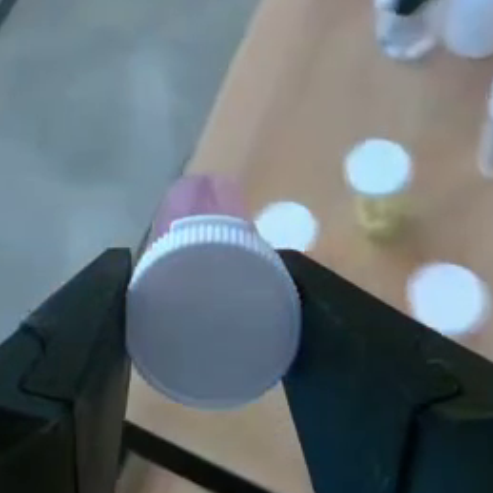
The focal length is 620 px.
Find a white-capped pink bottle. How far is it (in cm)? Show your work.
Location: (208, 299)
Endpoints: (128, 292), (297, 292)
Size in pixels = 297 - 128 = 169 px
Physical size ≈ 2.4 cm
Depth = focal length · physical size / size in pixels = 620 · 2.4 / 169 = 8.8 cm
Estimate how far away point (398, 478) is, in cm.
6.4
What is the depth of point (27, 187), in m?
1.689
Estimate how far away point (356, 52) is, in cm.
36.5
